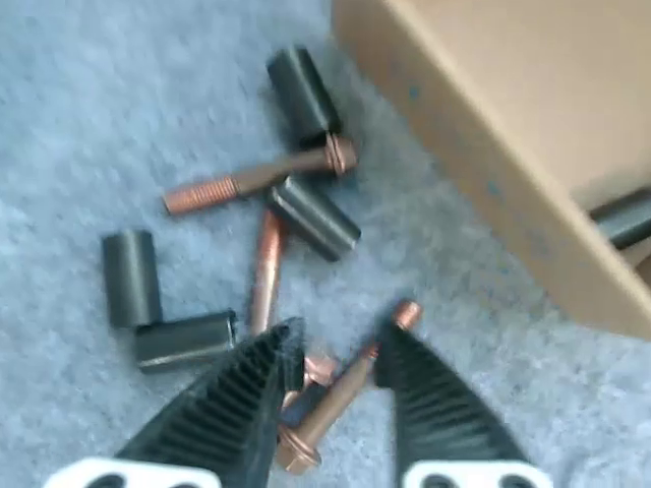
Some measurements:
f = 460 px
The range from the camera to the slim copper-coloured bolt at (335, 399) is 0.16 m.
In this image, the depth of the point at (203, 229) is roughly 0.18 m.
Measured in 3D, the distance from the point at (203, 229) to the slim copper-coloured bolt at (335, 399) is 0.08 m.
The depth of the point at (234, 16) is 0.19 m.
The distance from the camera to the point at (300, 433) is 0.16 m.
